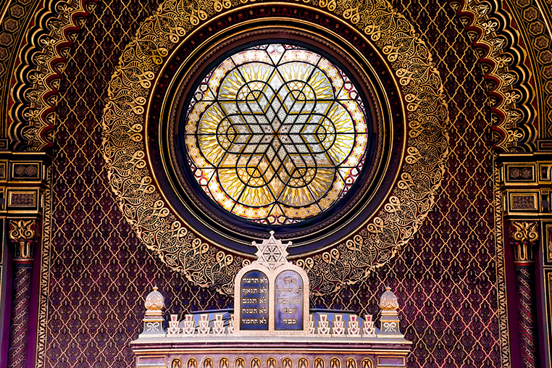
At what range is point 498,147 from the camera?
6753mm

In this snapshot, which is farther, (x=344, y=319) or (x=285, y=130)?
(x=285, y=130)

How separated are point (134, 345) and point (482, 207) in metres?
3.86

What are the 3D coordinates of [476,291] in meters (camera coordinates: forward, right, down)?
(6.75, 2.11, 1.13)

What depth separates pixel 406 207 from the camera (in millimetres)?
6983

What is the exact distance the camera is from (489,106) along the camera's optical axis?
702 centimetres

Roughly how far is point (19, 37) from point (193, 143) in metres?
2.15

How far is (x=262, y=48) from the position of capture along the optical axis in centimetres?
748

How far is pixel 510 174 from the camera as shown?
6664 millimetres

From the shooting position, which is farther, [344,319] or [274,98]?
[274,98]

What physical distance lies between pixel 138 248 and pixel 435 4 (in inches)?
167

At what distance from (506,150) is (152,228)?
386 cm

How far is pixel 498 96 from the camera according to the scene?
6844mm

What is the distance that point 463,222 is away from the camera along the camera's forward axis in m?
6.90

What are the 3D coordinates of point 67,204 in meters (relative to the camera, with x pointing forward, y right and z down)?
(7.02, -2.27, 0.22)

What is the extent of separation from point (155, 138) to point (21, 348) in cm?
260

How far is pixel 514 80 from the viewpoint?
267 inches

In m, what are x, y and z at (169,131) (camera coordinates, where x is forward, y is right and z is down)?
(7.27, -1.20, -0.59)

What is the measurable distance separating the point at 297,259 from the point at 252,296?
3.60 feet

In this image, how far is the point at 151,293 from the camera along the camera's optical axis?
605 cm
